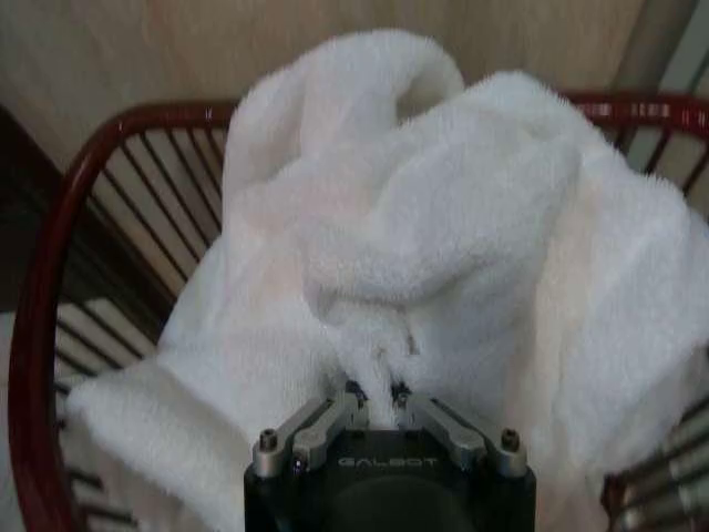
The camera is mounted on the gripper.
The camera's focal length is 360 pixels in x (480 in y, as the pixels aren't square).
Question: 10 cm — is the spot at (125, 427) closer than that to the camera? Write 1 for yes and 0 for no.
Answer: 0

